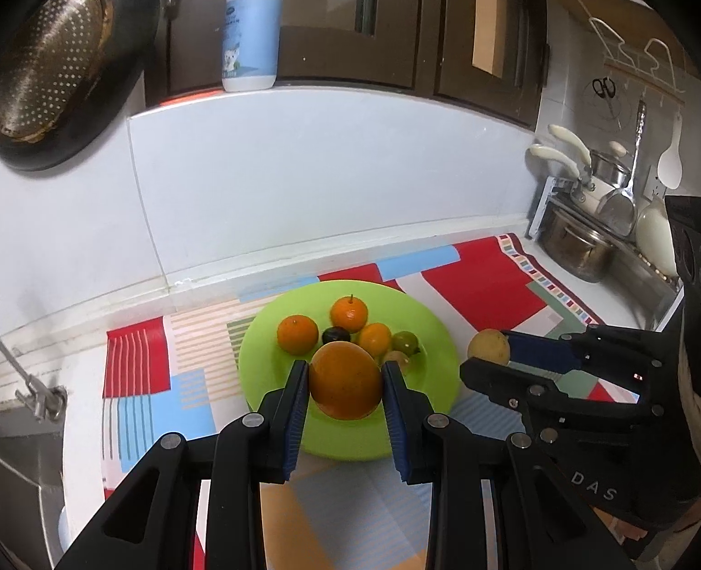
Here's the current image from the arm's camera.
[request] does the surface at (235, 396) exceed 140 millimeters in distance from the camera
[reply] yes
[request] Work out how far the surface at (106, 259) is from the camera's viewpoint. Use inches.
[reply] 8.8
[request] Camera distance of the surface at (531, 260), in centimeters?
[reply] 47.9
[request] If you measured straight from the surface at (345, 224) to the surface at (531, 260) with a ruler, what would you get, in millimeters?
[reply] 391
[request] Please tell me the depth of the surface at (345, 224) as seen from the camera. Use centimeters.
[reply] 35.8
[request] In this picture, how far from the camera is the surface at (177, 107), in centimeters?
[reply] 18.4
